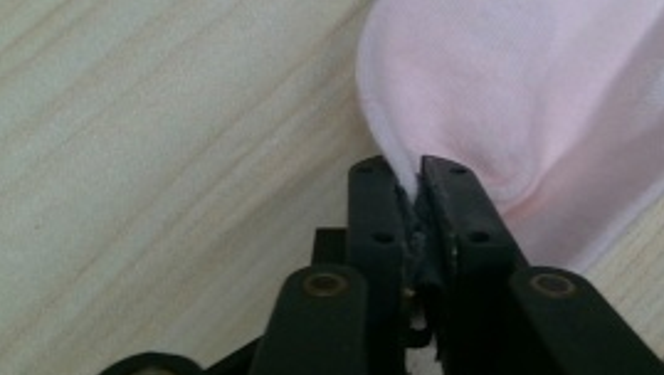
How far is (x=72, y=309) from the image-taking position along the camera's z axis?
109 millimetres

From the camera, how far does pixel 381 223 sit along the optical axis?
7.9cm

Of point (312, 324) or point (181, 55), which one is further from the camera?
point (181, 55)

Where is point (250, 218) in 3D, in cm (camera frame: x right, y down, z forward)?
(-1.7, 0.6, 11.2)

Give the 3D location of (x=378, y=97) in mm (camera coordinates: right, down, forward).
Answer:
(9, -16, 97)

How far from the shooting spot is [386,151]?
0.09 m

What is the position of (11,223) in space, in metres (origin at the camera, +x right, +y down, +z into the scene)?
(-0.064, 0.007, 0.110)

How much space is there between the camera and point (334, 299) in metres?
0.07

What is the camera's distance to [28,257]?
109 mm

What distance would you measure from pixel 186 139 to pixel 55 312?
0.04 m

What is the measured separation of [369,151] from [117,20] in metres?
0.06

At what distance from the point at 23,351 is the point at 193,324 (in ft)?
0.11

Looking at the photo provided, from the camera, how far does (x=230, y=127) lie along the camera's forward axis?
11.3 centimetres

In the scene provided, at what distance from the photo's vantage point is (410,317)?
3.28 inches

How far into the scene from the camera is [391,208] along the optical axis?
83mm

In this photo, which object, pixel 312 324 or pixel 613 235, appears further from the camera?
pixel 613 235

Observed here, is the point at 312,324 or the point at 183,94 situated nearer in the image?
the point at 312,324

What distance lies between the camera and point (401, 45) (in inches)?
3.84

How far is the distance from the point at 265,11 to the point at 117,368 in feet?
0.26

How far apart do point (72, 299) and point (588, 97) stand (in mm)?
108
